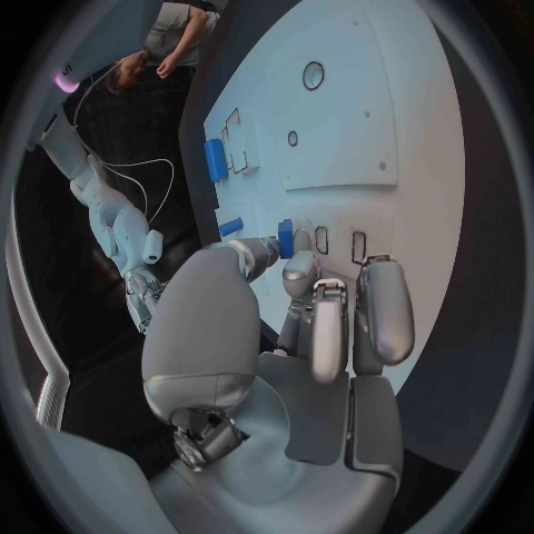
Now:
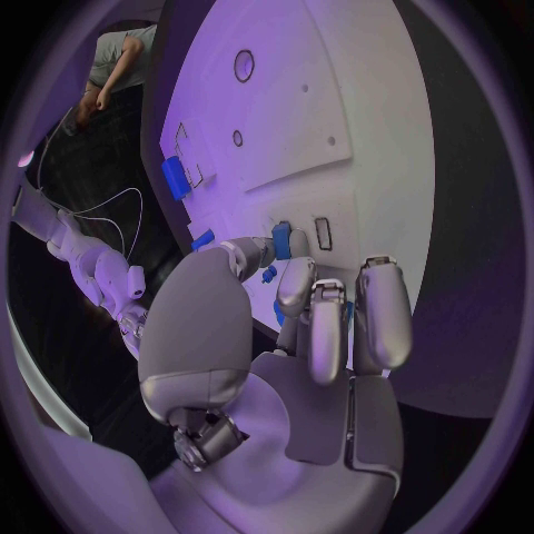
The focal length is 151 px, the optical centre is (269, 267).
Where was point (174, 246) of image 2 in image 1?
[192, 228]
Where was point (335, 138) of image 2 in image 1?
[386, 164]
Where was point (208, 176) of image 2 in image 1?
[252, 166]
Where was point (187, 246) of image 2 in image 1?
[208, 231]
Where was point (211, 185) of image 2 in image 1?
[251, 176]
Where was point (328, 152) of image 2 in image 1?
[378, 175]
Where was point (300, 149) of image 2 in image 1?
[353, 165]
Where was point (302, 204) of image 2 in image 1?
[343, 215]
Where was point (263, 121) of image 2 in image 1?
[321, 130]
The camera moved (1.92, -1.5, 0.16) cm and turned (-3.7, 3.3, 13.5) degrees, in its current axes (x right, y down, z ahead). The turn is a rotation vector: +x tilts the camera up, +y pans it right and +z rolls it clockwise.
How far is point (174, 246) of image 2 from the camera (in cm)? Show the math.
Same point in image 1: (192, 228)
Lens distortion: too large to triangulate
Estimated depth ~ 101.7 cm
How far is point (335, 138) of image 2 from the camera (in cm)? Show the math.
Same point in image 1: (386, 164)
Lens distortion: too large to triangulate
Estimated depth ~ 7.3 cm
